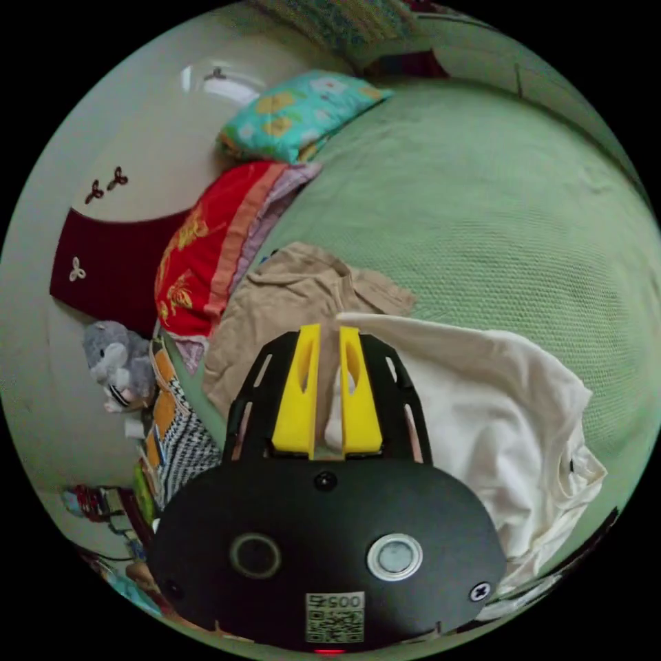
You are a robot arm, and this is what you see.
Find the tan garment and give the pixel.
(290, 303)
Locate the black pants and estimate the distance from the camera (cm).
Black pants not visible.
